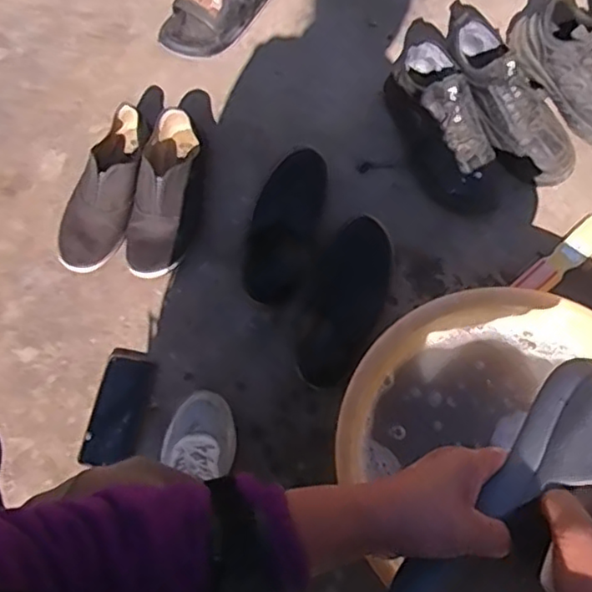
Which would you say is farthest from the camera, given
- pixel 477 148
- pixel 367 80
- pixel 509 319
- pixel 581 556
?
pixel 367 80

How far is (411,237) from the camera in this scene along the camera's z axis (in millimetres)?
978

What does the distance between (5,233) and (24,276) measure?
7.9 centimetres

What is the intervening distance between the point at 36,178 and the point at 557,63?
872 millimetres

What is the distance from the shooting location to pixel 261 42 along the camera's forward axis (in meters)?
1.148

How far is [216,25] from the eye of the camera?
110.2 centimetres

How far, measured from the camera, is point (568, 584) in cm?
38.0

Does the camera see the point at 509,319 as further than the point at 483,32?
No

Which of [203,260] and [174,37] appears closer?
[203,260]

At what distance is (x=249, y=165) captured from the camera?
103.4 cm

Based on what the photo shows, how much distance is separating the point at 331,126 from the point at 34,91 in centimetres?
54.2

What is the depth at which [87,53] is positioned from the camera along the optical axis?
1118mm

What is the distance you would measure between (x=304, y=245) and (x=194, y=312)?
0.639 feet

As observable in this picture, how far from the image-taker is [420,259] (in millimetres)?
973

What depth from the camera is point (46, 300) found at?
39.14 inches

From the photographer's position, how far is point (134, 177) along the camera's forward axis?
0.978 m

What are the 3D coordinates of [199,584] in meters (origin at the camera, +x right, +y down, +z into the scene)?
(-0.054, 0.162, 0.354)

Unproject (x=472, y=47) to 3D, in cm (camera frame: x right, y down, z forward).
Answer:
(28.3, -40.0, 101.3)

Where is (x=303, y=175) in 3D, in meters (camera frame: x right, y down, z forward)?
(0.012, -0.189, 0.991)

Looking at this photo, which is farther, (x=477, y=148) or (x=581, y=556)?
(x=477, y=148)

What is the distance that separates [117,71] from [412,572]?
39.45 inches

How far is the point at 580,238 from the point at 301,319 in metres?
0.451

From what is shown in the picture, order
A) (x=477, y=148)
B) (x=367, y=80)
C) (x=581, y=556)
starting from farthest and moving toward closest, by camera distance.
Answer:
1. (x=367, y=80)
2. (x=477, y=148)
3. (x=581, y=556)
